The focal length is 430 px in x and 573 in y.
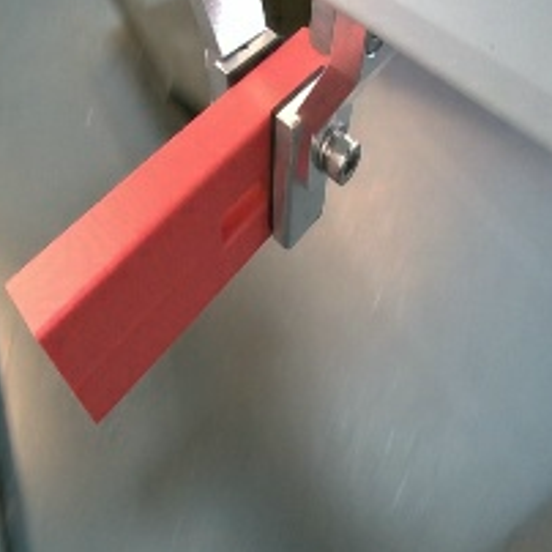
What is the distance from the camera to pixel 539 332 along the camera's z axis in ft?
0.658

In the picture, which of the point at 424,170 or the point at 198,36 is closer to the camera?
the point at 424,170

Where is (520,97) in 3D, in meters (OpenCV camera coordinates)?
(0.035, -0.019, 0.063)

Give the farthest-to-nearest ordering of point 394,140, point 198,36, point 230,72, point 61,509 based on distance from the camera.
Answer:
1. point 198,36
2. point 394,140
3. point 61,509
4. point 230,72

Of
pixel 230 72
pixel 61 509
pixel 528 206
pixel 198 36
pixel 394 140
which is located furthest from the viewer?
pixel 198 36

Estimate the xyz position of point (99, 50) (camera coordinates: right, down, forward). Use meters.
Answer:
(-0.126, -0.121, 0.298)

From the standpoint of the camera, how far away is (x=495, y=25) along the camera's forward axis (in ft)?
0.205

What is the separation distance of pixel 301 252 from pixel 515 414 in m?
0.108

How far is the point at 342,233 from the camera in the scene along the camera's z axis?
225mm

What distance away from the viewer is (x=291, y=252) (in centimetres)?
21.9

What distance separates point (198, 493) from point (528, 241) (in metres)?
0.187

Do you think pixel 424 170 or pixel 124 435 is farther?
pixel 424 170

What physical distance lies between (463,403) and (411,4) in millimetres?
147

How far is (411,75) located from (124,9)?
0.609 feet

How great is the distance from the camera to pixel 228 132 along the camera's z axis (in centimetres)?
11.7

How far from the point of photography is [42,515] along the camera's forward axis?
0.159m

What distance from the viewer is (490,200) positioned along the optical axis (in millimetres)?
236

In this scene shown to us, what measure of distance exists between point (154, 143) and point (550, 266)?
220 mm

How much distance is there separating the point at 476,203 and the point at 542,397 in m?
0.084

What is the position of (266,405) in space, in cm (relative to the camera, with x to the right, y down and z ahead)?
(-0.4, 4.2, 18.2)

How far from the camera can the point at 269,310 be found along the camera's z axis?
0.203 m

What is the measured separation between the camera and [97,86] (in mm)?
279

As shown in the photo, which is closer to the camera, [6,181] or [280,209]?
[280,209]
